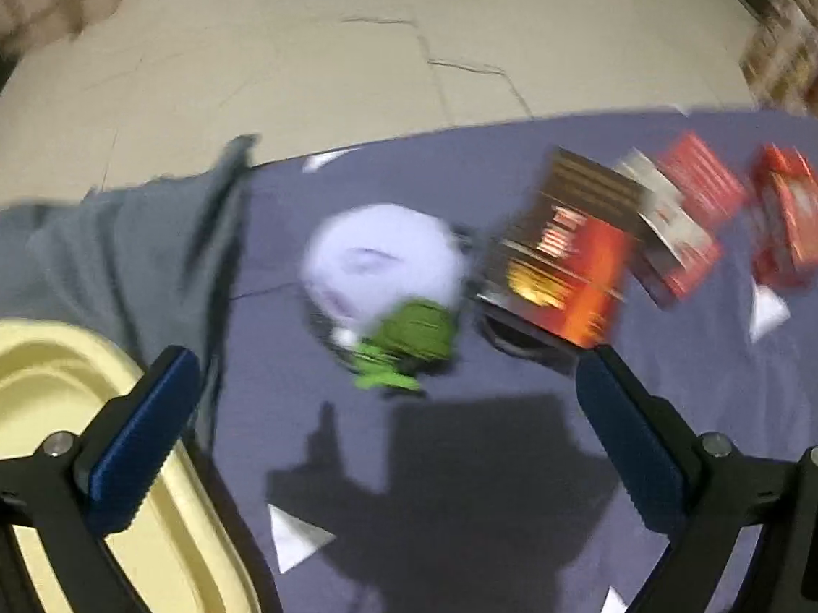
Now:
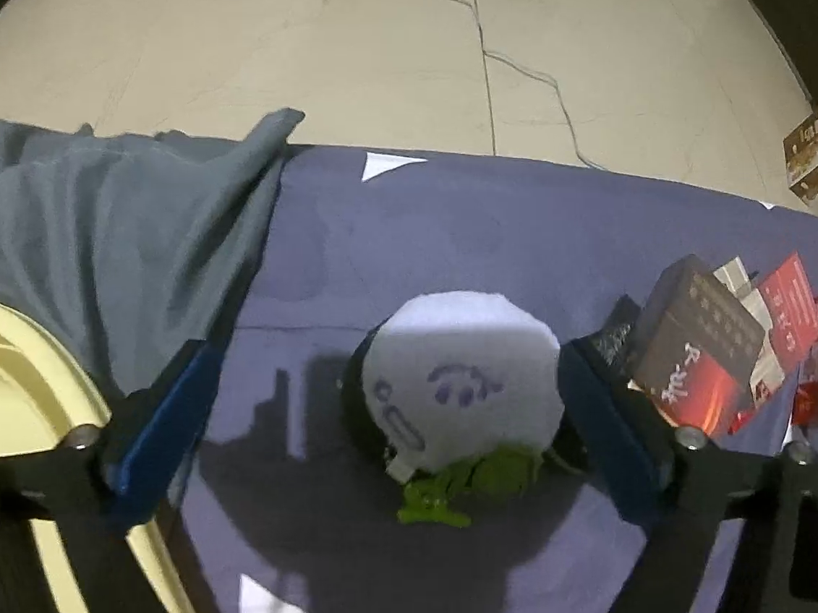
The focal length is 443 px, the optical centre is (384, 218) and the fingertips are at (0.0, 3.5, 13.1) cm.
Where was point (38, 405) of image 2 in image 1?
[92, 390]
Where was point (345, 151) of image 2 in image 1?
[294, 160]
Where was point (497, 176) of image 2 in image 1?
[423, 145]
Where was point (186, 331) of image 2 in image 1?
[194, 303]
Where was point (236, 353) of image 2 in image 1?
[237, 316]
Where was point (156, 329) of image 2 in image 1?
[172, 308]
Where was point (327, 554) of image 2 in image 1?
[336, 472]
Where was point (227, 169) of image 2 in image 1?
[201, 190]
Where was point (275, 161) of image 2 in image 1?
[238, 177]
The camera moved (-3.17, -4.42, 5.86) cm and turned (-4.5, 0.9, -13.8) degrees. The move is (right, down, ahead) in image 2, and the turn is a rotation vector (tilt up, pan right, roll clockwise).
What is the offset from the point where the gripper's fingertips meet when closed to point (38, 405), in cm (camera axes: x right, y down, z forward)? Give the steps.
In image 1: (92, 390)
Lens distortion: too large to triangulate
Estimated depth ≈ 14.0 cm
Right of the camera ≈ -15.5 cm
Down from the camera ≈ 8.4 cm
Offset = (right, down, depth) - fingertips = (-15.5, 8.4, 14.0) - (0.0, 3.5, 13.1) = (-15.5, 4.9, 0.9) cm
Between the fingers? no
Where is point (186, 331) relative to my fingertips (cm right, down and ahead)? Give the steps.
In image 1: (194, 303)
Lens distortion: large, but it has little effect on this depth
Without the rotation = (194, 303) rotated by (4.5, -0.9, 13.8) degrees = (177, 220)
Shift in y = 220 - 331 = -111 px
Pixels from centre = 220 - 218 = 2 px
Depth = (focal length × move down - pixels from centre × move ahead) / shift = (443 × (-4.42) - 2 × 5.86) / (-111) = (-1958.06 - 11.72) / (-111) = -1969.78 / (-111) = 17.7 cm
Right of the camera ≈ -8.7 cm
Down from the camera ≈ 5.0 cm
Offset = (right, down, depth) - fingertips = (-8.7, 5.0, 17.7) - (0.0, 3.5, 13.1) = (-8.7, 1.5, 4.6) cm
Between the fingers? no
